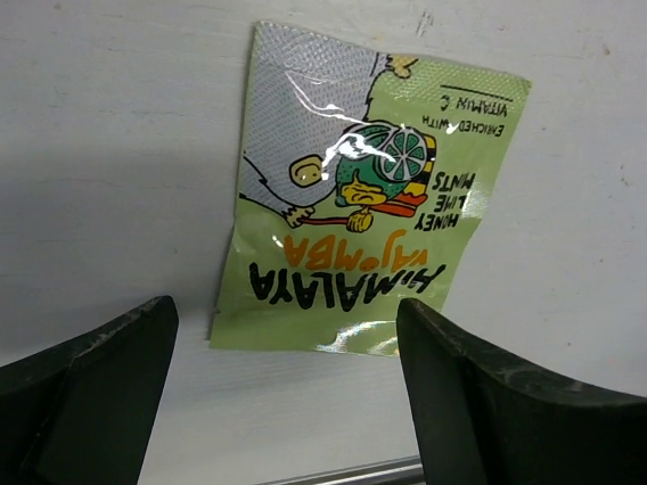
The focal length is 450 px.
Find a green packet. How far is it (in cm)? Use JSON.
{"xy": [373, 150], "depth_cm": 13.3}
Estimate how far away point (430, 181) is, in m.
0.144
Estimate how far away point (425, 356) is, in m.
0.113
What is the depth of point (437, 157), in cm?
14.0
